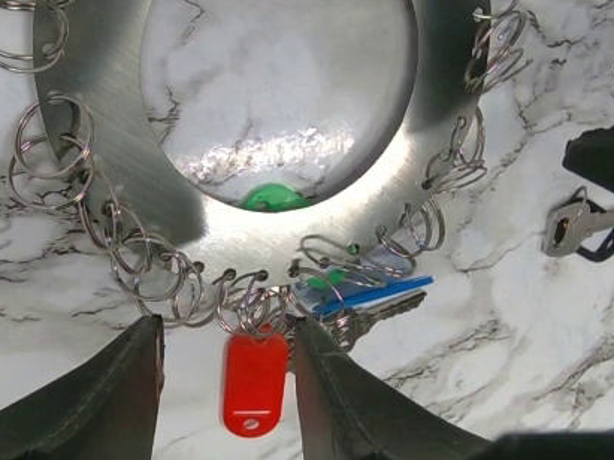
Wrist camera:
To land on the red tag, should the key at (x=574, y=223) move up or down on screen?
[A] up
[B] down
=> B
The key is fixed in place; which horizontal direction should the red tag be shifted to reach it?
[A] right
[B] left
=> A
